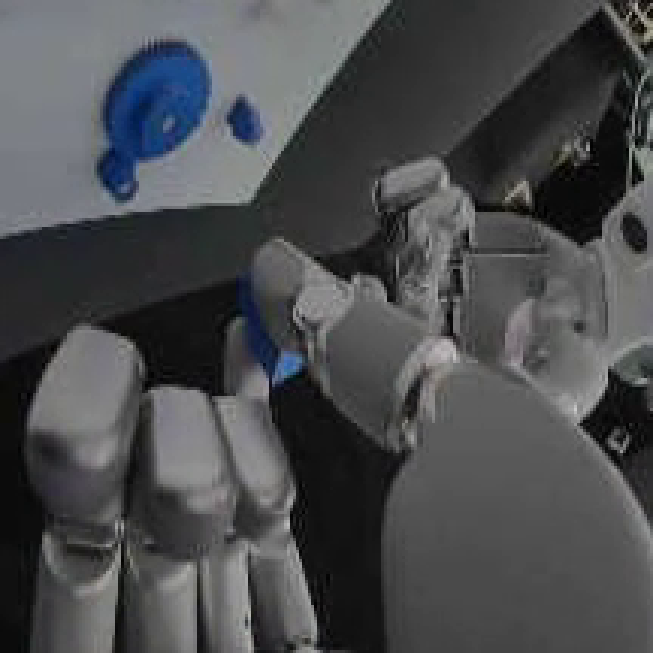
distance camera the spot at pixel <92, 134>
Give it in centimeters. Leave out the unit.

19.2

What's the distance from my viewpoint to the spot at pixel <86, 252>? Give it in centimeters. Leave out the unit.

26.2

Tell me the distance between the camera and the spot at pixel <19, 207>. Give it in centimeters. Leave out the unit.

18.4

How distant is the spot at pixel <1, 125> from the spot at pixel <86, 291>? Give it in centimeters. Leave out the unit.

16.8

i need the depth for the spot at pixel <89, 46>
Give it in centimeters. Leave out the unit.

15.4

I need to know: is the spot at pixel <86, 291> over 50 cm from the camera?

No.

